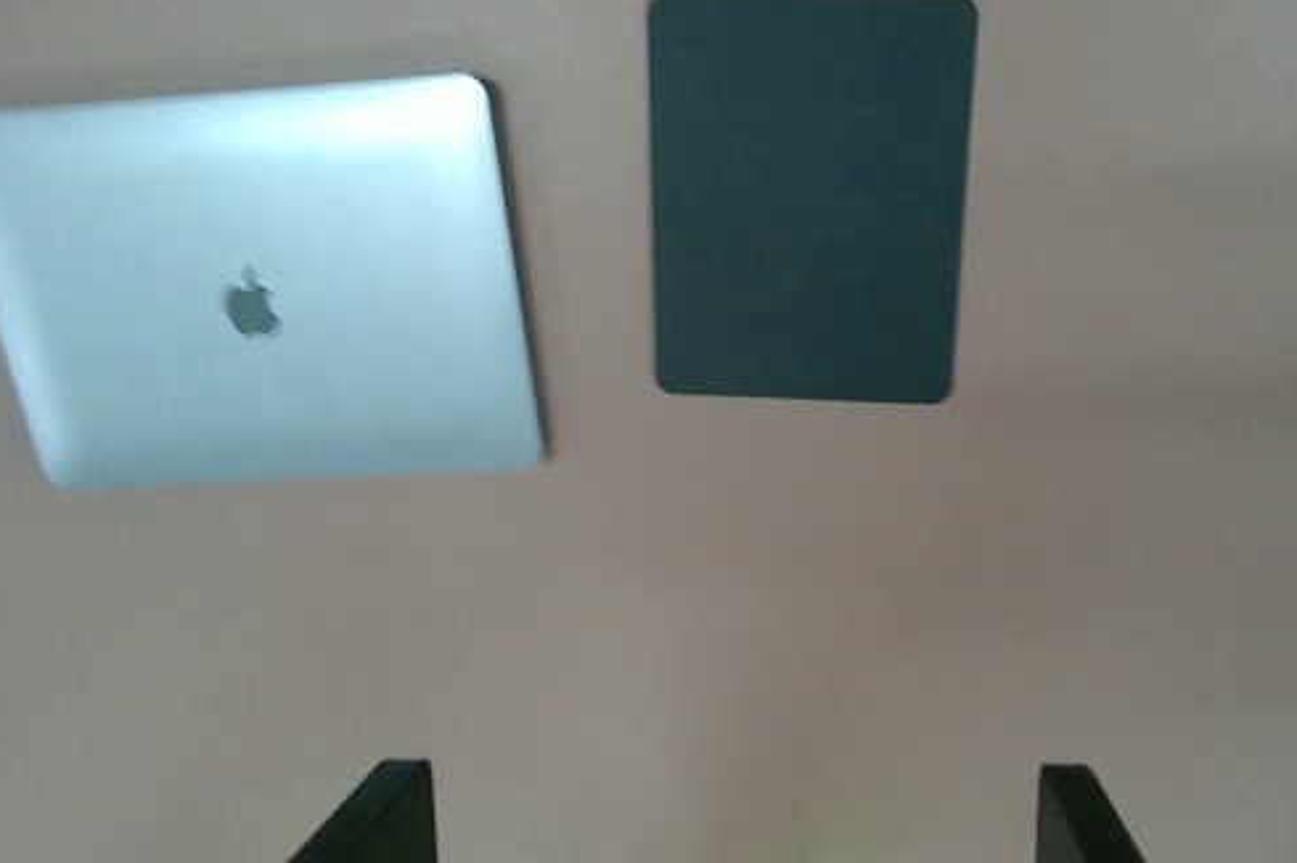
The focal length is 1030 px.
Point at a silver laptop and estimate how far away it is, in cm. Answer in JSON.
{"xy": [247, 284], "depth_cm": 55.9}
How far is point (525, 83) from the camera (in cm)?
52.4
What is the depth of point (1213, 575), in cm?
58.8
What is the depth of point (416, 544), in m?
0.61
